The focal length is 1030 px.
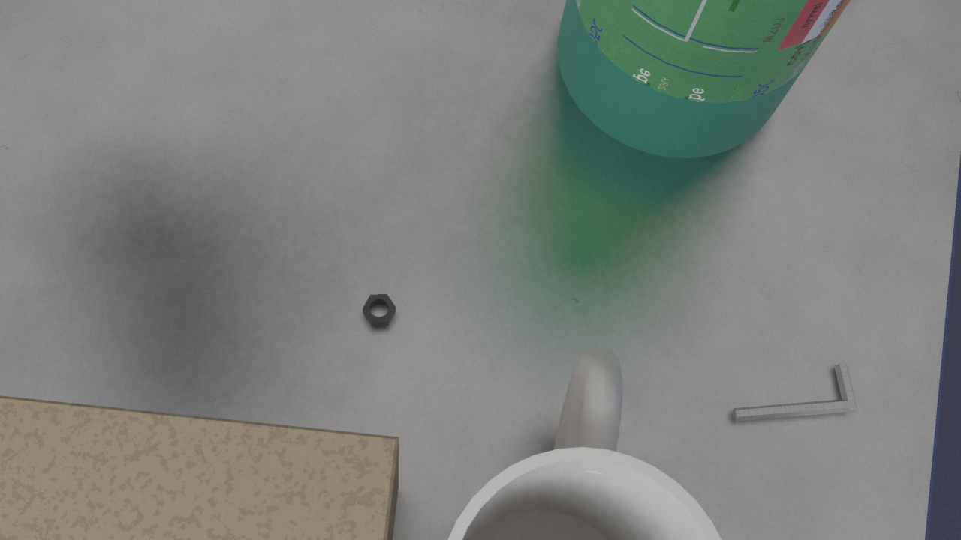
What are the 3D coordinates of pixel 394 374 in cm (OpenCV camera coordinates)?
(-2.8, 3.4, 34.0)

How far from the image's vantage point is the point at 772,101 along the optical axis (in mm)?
355

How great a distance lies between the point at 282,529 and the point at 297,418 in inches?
3.59

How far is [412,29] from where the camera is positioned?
38.8cm

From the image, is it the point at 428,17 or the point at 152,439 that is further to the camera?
the point at 428,17

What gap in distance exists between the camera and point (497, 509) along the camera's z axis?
29.2 cm

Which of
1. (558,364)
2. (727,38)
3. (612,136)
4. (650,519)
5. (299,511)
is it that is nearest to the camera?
(299,511)

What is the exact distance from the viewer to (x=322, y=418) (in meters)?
0.333

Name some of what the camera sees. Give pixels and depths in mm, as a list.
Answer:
- hex key (805, 406): 342 mm
- nut (376, 301): 345 mm

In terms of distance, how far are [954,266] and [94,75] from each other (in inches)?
39.97

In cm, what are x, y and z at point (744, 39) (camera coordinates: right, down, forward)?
(7.8, -6.8, 30.6)

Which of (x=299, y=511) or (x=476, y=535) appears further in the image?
(x=476, y=535)

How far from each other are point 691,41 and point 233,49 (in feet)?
0.554

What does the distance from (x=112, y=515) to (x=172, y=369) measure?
9.8 centimetres

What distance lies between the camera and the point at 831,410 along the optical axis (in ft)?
1.126

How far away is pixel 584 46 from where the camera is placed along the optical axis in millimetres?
353

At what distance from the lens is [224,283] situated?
34.6 centimetres

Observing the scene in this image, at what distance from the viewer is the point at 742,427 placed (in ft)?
1.122
